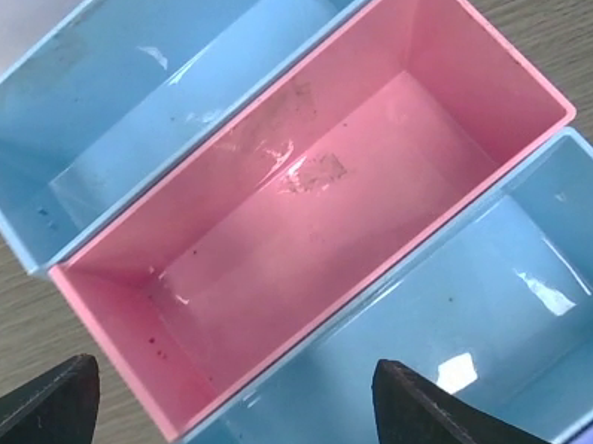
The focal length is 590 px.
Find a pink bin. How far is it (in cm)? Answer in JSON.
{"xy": [414, 105], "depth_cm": 26.0}
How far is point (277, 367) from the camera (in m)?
0.192
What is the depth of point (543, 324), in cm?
24.3
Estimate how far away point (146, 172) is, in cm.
27.6
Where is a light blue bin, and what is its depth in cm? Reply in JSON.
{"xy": [557, 291], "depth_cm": 24.3}
